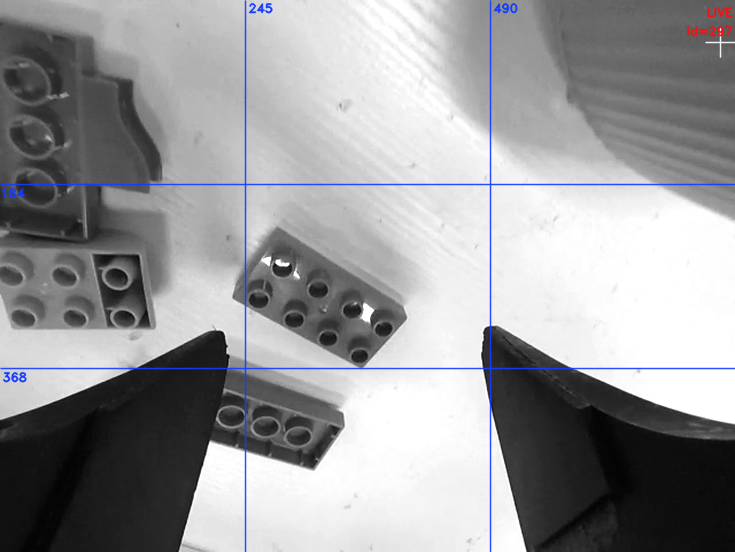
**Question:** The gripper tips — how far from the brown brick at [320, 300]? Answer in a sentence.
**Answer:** I'd put it at 3.4 centimeters.

